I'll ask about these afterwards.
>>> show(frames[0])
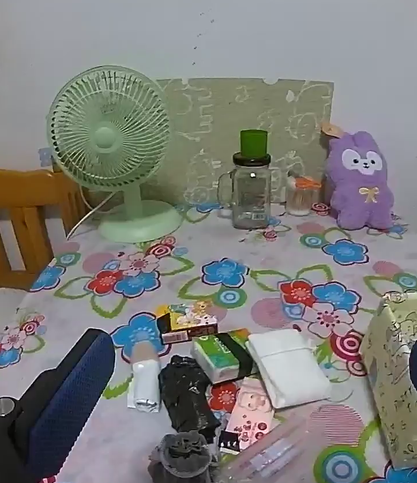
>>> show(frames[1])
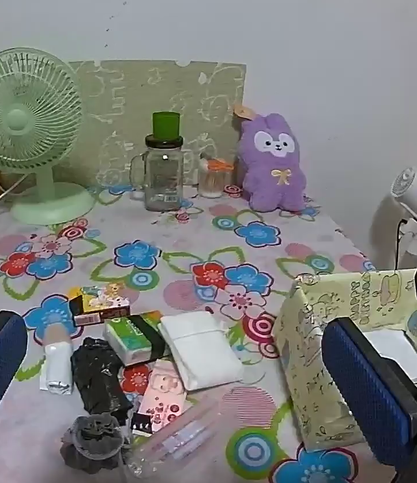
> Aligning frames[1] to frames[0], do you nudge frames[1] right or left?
Right
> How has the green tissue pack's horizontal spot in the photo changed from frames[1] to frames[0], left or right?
Right
